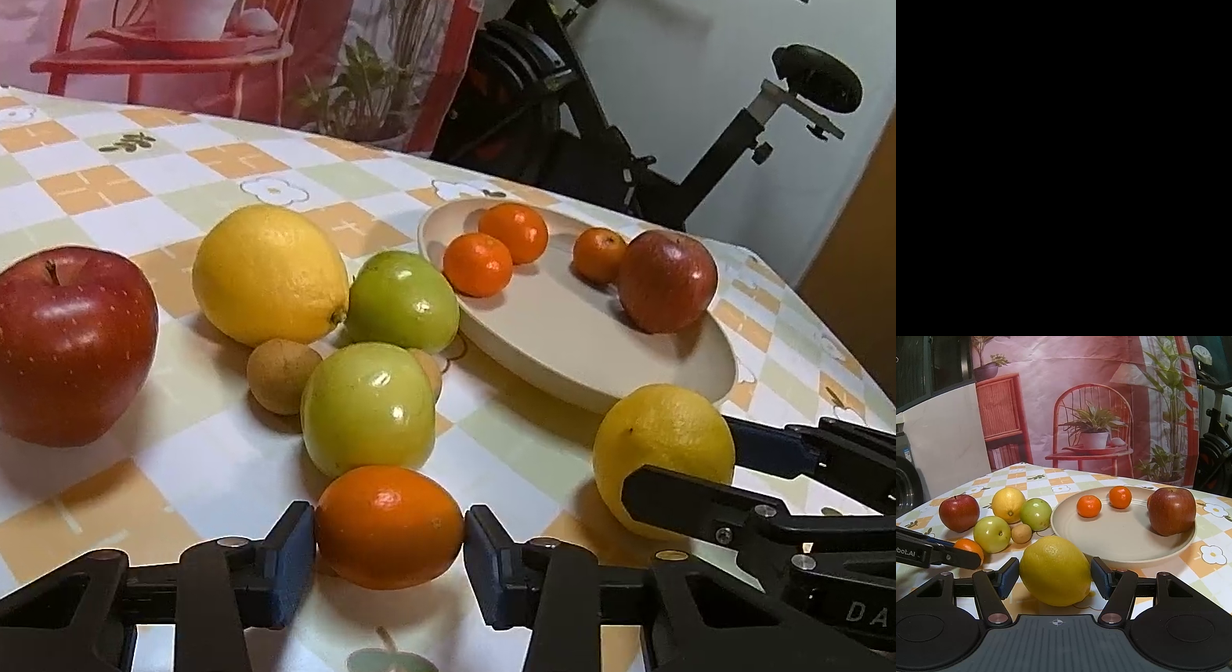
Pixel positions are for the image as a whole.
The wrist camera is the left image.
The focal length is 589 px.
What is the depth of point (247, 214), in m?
0.214
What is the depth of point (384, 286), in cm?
23.0
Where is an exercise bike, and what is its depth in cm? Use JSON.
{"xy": [722, 152], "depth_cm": 100.0}
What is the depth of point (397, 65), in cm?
109.0
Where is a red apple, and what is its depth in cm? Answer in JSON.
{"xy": [63, 345], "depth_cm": 14.2}
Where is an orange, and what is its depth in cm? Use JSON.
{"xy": [388, 527], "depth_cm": 13.4}
